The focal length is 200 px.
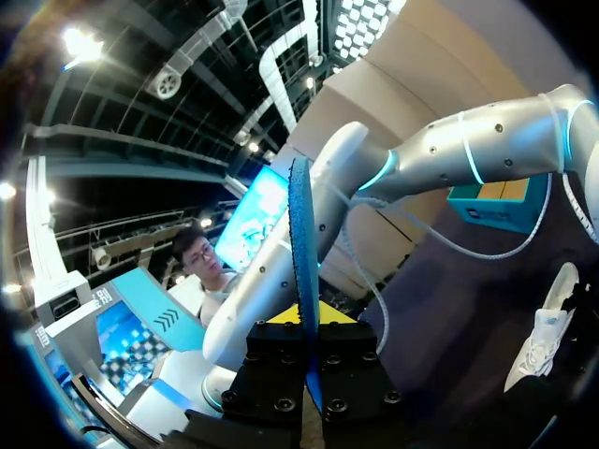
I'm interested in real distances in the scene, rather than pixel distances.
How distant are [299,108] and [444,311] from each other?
8.512 meters

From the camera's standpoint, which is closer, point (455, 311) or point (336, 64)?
point (455, 311)

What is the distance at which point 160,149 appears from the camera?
4.483 meters

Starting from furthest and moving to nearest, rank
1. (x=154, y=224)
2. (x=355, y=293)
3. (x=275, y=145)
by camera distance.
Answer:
(x=275, y=145)
(x=154, y=224)
(x=355, y=293)

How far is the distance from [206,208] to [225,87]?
5014 mm

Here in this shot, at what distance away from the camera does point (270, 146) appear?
25.935 feet

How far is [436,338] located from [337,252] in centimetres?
153.4

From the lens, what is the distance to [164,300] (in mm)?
1800

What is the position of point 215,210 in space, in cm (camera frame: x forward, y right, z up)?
(769.4, -414.5, 86.3)

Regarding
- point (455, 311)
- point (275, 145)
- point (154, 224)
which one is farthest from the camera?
point (275, 145)

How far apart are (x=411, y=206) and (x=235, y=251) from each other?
5.823ft

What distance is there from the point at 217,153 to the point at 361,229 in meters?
7.279

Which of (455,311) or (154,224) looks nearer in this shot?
(455,311)

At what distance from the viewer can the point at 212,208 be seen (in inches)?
299.39

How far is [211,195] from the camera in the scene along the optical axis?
7.576 m

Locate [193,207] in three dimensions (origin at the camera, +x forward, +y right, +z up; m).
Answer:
(7.289, -5.101, 0.982)

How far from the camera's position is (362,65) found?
4.815ft

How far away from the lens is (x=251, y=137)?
23.137 ft

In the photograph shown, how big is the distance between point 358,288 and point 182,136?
21.953 ft

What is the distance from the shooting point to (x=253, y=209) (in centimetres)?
170.4

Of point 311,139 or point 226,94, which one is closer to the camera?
point 311,139

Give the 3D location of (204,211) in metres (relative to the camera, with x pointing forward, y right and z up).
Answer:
(7.489, -4.609, 0.780)

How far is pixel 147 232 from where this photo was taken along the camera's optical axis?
5.597m
